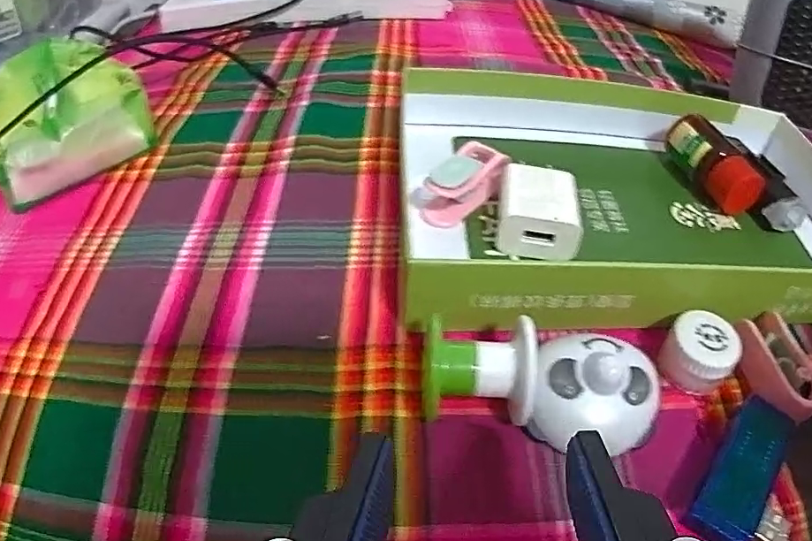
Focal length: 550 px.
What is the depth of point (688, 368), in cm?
17.8
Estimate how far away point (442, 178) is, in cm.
21.6
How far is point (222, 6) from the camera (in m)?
0.37
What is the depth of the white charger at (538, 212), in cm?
22.1
